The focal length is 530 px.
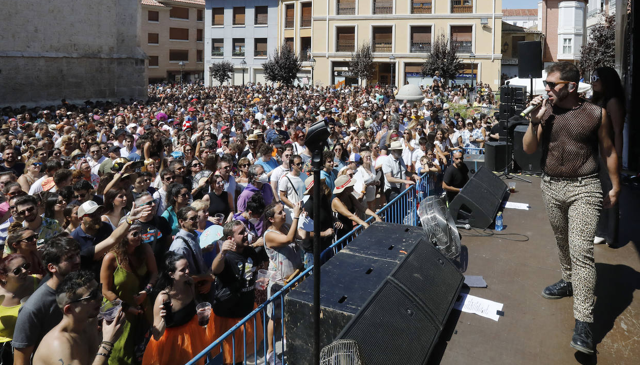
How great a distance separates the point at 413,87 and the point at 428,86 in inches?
393

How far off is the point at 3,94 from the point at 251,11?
1134 inches

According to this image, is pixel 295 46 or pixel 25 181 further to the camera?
pixel 295 46

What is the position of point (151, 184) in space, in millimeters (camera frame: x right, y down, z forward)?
(-2400, 33, 7605)

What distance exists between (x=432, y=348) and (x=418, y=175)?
569 centimetres

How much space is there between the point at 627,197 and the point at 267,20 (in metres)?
44.5

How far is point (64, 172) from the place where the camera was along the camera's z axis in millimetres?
6418

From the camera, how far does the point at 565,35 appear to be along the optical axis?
180ft

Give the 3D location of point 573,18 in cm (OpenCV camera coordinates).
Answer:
(2587, -1678, 5443)

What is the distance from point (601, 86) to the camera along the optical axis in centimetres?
535

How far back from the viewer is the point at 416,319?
12.6 feet

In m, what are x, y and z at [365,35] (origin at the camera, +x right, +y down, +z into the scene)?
(3.55, -11.54, 41.81)

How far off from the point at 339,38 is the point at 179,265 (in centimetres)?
4090

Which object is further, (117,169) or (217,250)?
(117,169)

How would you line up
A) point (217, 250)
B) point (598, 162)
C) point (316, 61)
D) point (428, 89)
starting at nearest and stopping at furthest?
point (598, 162), point (217, 250), point (428, 89), point (316, 61)

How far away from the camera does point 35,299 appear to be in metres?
3.60

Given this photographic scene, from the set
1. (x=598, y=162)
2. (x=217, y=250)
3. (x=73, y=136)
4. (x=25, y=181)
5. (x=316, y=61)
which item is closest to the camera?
(x=598, y=162)

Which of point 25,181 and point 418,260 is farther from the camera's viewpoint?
point 25,181

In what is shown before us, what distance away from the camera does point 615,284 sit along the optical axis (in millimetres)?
4796

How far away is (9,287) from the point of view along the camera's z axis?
12.8 ft

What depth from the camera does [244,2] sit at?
4899 cm

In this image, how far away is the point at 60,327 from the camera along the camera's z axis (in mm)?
3259

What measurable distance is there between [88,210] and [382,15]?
39.3 m
